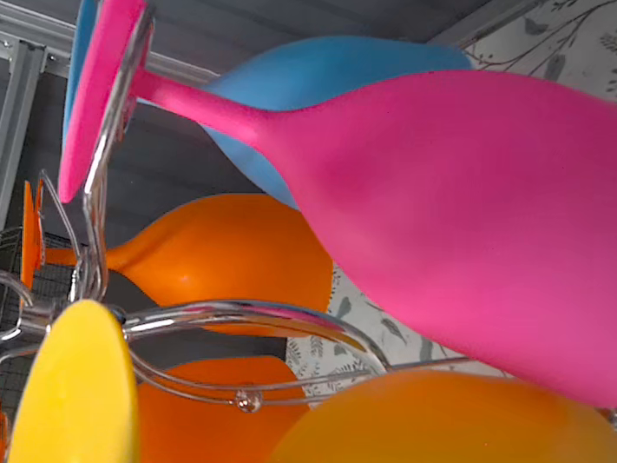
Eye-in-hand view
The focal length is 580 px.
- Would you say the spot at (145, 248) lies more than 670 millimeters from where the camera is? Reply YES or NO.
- NO
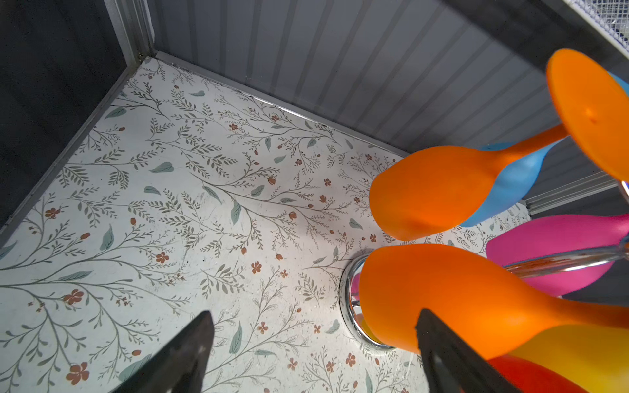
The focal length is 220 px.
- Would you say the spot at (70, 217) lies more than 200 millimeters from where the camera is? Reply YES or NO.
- YES
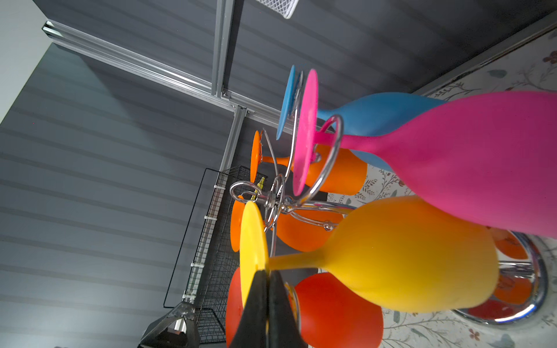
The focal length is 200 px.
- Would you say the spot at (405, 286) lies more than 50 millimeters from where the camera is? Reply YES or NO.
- YES
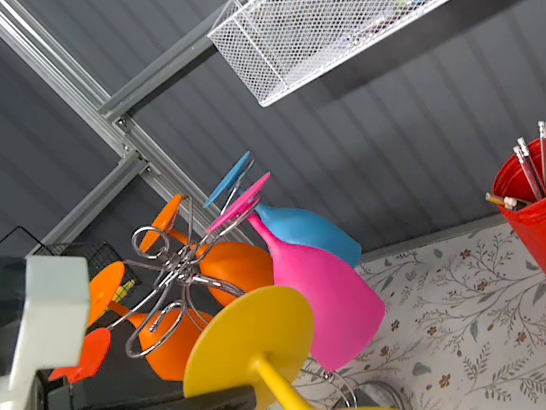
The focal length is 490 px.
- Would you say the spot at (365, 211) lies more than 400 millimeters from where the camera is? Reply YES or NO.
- YES
